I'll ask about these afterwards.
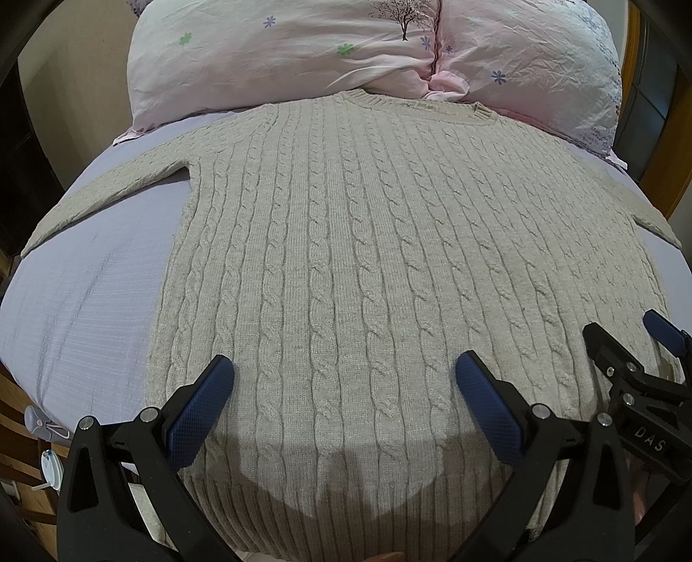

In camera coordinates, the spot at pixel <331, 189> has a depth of 166 millimetres.
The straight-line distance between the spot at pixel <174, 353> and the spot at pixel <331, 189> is 133 millimetres.
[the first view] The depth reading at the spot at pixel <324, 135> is 205 millimetres.
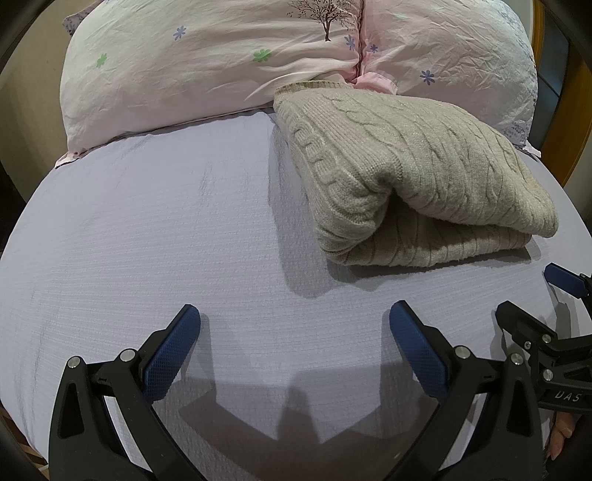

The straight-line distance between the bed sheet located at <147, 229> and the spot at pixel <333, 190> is 146 millimetres.
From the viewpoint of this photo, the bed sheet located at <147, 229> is 151 millimetres away.
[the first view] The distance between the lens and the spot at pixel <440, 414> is 95 millimetres.
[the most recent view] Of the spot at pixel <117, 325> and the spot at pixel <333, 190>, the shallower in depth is the spot at pixel <333, 190>.
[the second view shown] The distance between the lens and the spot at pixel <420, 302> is 114 millimetres.
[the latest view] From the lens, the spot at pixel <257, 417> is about 84 millimetres away.
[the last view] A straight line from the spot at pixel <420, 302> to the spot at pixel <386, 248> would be 44 millimetres long.
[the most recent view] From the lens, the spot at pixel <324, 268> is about 131 millimetres away.
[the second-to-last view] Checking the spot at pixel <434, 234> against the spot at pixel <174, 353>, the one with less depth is the spot at pixel <174, 353>.
